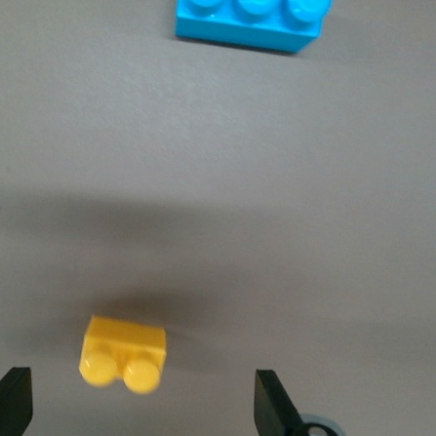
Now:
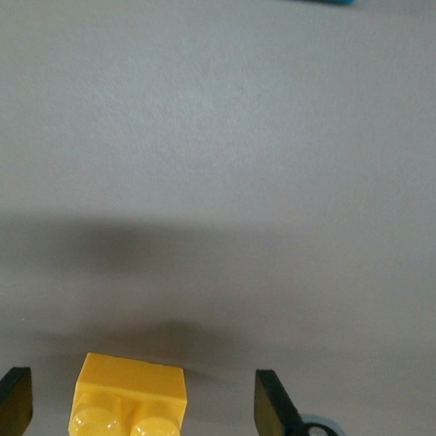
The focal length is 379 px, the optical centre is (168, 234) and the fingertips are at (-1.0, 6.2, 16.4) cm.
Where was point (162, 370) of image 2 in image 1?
[149, 329]
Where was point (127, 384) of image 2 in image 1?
[122, 338]
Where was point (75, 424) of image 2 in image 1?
[84, 365]
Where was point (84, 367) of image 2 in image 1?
[90, 325]
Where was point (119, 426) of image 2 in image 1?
[116, 368]
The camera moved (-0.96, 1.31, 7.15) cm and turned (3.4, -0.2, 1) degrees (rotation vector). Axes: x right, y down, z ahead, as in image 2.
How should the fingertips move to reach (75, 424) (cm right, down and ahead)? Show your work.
In image 1: (84, 365)
Lens distortion: small
With the camera's turn undone = (84, 365) rotated by (-3.4, 0.2, -1) degrees = (86, 392)
Shift in y = 392 - 424 = -32 px
Pixels from centre = 392 - 234 = 158 px
Depth = (focal length * move down - pixels from centre * move ahead) / shift = (379 * 1.31 - 158 * 7.15) / (-32) = (496.49 - 1129.7) / (-32) = -633.21 / (-32) = 19.8 cm
Right of the camera = (x - centre x) * depth / focal length = (75 - 168) * 19.8 / 379 = -4.9 cm
Down from the camera = (y - centre y) * depth / focal length = (424 - 234) * 19.8 / 379 = 9.9 cm
From the fingertips = (right, down, depth) - fingertips = (-4.9, 9.9, 19.8) - (-1.0, 6.2, 16.4) = (-3.9, 3.7, 3.4) cm
Is that point where the fingertips would close? no
